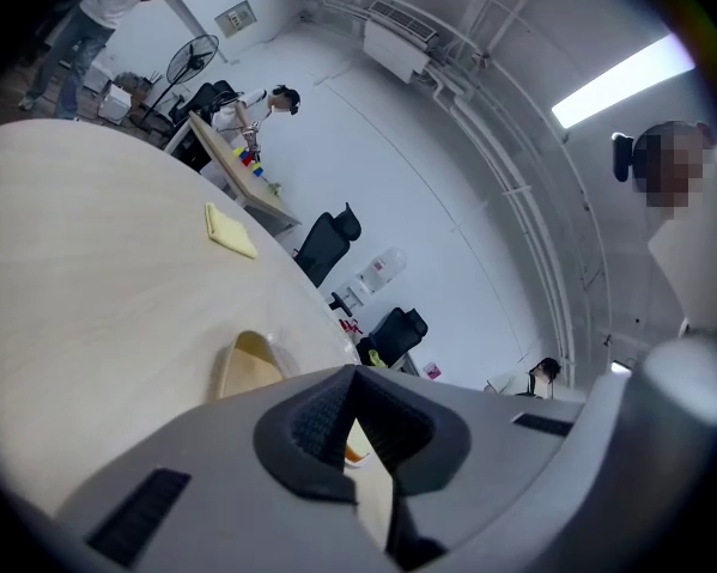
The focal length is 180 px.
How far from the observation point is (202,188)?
39.3 centimetres

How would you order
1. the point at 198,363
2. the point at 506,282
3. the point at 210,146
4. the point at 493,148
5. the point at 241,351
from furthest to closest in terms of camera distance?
the point at 506,282, the point at 493,148, the point at 210,146, the point at 241,351, the point at 198,363

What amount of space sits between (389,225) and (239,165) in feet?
4.849

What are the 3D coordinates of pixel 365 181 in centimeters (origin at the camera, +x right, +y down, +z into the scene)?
(8.5, -114.2, 178.2)

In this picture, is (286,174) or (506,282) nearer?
(286,174)

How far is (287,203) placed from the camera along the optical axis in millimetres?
1787

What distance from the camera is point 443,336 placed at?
6.945 feet

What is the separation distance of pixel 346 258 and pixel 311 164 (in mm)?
1143

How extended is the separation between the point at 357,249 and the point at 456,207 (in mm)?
1272

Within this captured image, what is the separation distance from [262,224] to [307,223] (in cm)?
47.7

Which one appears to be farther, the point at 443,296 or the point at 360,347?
the point at 443,296

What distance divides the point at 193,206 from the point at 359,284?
1.467 m

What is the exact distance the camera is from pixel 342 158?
1.730 meters

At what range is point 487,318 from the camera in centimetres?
212.1

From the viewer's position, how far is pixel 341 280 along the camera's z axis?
1944 millimetres

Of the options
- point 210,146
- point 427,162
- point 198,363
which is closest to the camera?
point 198,363

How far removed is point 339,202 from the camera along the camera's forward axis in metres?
1.809

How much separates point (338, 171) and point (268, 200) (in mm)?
1040

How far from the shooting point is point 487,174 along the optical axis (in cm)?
180.8

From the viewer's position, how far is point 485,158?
4.750ft

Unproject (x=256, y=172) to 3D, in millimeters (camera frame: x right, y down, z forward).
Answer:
(-862, -969, 1248)

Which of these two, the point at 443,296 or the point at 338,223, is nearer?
the point at 338,223

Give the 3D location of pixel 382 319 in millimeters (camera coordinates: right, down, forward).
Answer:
(273, 382, 2031)
